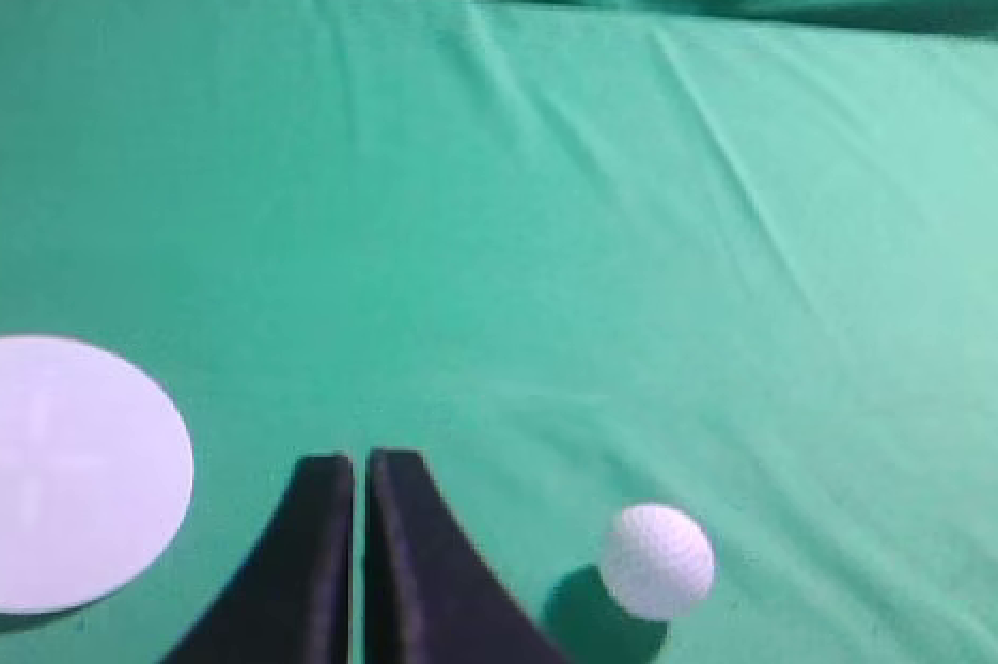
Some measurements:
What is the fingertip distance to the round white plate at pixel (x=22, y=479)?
0.298 m
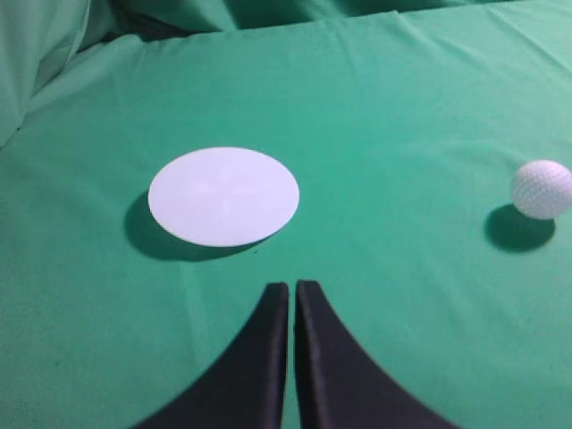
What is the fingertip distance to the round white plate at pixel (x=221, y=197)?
0.239 m
